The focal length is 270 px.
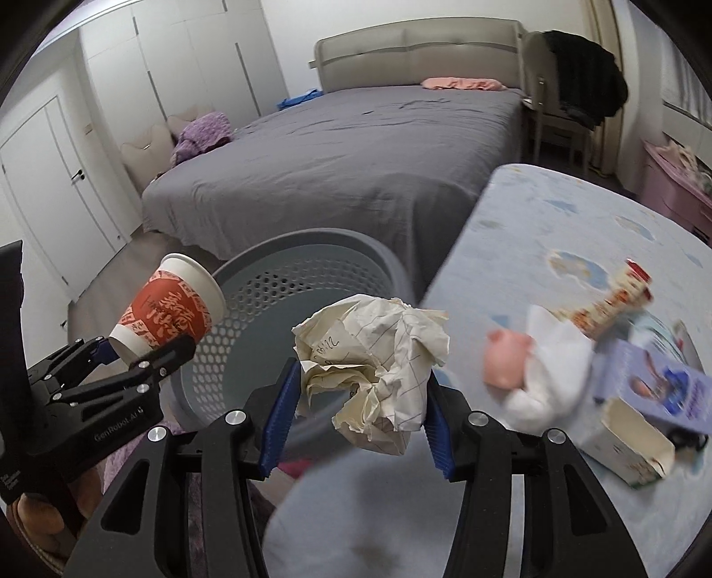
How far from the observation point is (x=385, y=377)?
0.097 metres

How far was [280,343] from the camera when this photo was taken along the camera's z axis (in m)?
0.411

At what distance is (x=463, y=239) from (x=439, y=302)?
0.099 m

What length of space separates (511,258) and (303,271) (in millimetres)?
258

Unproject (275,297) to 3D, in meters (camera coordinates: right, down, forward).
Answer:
(-0.117, -0.009, 0.378)

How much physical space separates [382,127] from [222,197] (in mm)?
441

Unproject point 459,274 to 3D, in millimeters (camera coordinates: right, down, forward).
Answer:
(99, -28, 255)

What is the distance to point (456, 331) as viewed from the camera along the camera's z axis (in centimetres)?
21.5

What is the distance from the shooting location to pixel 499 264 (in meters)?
0.253

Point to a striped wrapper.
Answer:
(619, 298)

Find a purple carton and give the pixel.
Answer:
(650,400)

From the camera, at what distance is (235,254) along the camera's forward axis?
2.440 feet

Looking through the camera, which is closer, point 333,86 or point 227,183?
point 227,183

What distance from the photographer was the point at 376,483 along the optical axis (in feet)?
0.490

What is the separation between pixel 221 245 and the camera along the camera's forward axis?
76.5 centimetres

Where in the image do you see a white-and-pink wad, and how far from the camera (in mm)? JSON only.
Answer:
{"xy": [530, 369], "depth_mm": 155}

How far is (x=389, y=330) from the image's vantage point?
105 millimetres

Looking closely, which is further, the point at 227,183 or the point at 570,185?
the point at 227,183

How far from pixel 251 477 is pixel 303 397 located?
50 millimetres
